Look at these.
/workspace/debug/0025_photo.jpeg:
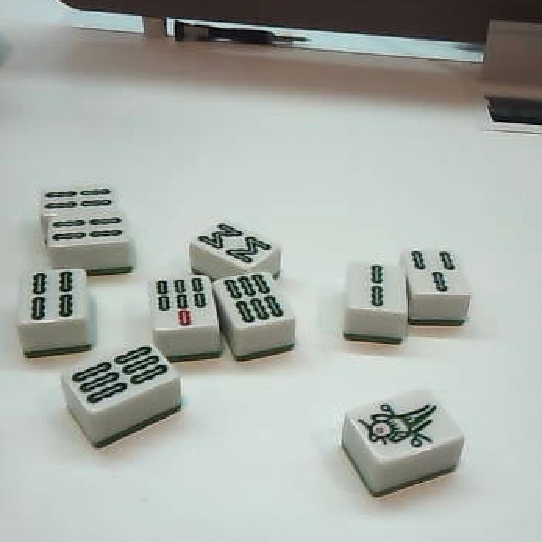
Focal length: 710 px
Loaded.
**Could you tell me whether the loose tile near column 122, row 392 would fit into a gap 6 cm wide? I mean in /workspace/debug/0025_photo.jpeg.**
yes

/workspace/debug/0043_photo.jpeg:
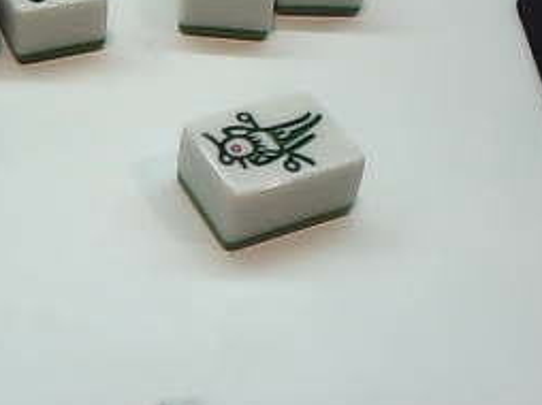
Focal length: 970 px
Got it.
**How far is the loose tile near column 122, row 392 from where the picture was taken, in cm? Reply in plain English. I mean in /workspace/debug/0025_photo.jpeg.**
It's roughly 30.7 cm from the lens.

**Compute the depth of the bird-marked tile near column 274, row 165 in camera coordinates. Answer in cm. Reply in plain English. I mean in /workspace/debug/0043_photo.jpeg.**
It's about 26.4 cm away.

